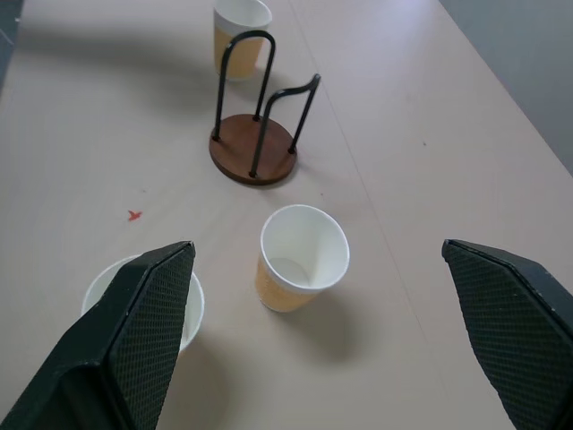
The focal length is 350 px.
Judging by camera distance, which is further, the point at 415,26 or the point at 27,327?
the point at 415,26

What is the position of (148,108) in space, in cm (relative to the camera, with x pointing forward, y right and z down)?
(40.8, -15.5, -12.3)

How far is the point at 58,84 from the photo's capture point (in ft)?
1.294

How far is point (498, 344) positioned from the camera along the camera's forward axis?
0.078 m

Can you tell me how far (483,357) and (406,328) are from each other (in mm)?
281

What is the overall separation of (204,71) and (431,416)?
465 millimetres

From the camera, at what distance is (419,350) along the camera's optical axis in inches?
13.15

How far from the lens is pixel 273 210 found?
1.250 feet

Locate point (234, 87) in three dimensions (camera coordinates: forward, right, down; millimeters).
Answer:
(472, -64, -171)

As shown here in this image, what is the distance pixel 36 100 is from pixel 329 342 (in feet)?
1.285

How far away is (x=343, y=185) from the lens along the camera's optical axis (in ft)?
1.395

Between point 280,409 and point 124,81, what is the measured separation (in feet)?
1.296

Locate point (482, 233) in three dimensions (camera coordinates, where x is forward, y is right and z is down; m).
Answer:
(0.445, 0.254, 0.024)

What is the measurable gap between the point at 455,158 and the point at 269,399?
0.422 meters

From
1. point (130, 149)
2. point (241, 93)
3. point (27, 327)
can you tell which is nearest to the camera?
point (27, 327)

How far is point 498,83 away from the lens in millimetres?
695

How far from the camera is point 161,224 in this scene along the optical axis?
33.7 cm

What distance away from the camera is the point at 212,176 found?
382 mm

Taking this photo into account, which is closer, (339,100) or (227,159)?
(227,159)

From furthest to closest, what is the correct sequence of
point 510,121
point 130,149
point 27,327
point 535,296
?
point 510,121, point 130,149, point 27,327, point 535,296

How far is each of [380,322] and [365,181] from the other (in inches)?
6.91

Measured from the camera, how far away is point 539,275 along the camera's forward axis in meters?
0.073

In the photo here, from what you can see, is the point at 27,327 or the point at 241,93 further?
the point at 241,93
